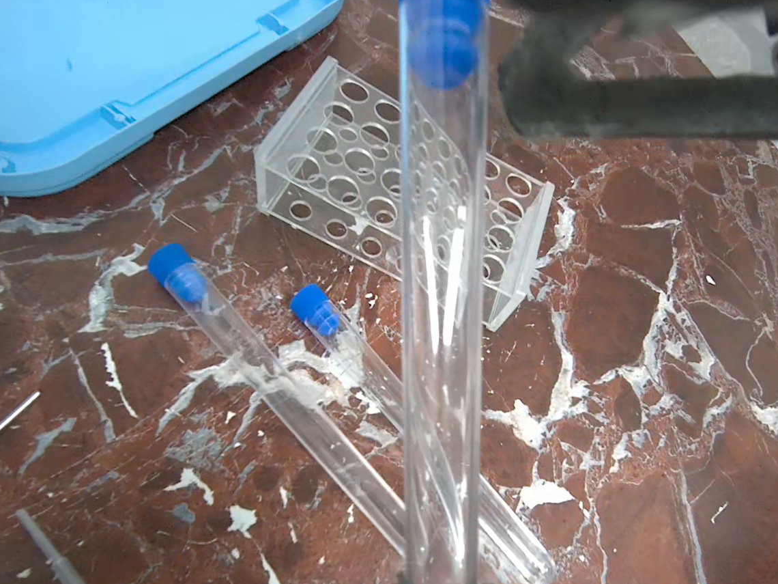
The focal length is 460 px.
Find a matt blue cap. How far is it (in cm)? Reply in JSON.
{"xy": [313, 309], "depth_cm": 20.4}
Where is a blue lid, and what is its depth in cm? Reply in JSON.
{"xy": [18, 58], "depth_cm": 21.1}
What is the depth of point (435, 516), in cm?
8.3
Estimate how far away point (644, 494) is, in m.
0.24
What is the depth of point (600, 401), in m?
0.25
